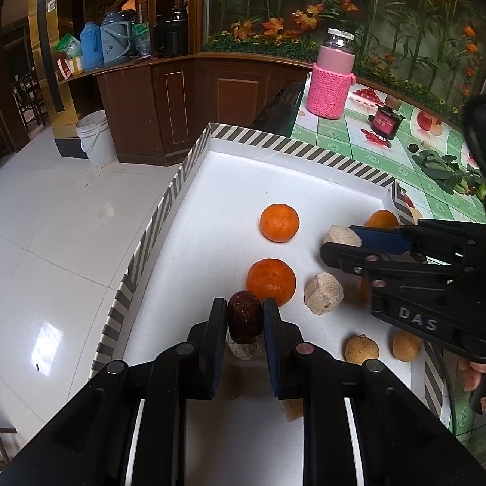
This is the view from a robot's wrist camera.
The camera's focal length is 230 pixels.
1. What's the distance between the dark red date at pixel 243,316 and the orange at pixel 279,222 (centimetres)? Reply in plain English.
Straight-line distance, the dark red date at pixel 243,316 to the orange at pixel 279,222: 8.3 cm.
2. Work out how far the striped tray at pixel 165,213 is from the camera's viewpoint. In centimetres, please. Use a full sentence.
The distance from the camera to the striped tray at pixel 165,213 is 15.6 cm.
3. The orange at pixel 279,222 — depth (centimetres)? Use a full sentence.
From the viewpoint of this photo, the orange at pixel 279,222 is 17.0 cm away.
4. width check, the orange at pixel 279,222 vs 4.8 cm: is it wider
no
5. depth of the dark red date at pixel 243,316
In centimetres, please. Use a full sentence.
The camera sees the dark red date at pixel 243,316 at a depth of 11.1 cm.
